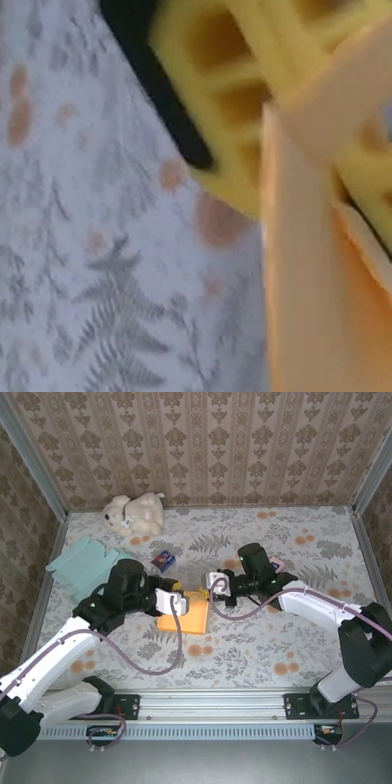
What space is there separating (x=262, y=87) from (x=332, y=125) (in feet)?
0.056

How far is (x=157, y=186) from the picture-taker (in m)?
0.484

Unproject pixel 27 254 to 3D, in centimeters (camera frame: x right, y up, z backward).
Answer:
(-12.5, -4.4, -59.0)

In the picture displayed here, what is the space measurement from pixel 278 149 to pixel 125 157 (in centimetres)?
41.3

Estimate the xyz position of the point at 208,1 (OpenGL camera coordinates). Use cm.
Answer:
(0.2, 3.1, -12.6)

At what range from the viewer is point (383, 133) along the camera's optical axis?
0.134 metres

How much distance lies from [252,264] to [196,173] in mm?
270

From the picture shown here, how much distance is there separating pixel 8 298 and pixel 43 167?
0.102 m

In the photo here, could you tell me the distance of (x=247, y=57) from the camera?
0.133 metres

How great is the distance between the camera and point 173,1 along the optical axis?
128 mm

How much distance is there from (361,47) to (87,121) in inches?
18.22

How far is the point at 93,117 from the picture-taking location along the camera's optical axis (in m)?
0.559

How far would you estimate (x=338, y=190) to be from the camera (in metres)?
0.135

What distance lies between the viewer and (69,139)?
57.7 centimetres

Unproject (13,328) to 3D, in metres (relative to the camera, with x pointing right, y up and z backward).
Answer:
(-0.135, -0.098, -0.583)

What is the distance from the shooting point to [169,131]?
13.9 cm

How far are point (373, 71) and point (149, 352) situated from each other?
1.187ft

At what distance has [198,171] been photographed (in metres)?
0.141
